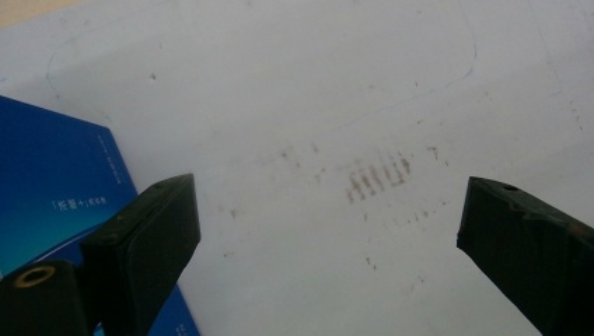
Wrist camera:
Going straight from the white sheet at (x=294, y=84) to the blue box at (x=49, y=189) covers 216 millimetres.
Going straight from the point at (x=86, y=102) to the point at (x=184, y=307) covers 221 millimetres.
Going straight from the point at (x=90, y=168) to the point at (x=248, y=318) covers 199 millimetres.
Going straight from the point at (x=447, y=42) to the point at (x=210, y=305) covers 363 millimetres.
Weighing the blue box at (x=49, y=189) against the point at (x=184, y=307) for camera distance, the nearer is the blue box at (x=49, y=189).
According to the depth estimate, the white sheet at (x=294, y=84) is 307 millimetres from the camera.
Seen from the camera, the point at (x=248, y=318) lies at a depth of 302 millimetres.
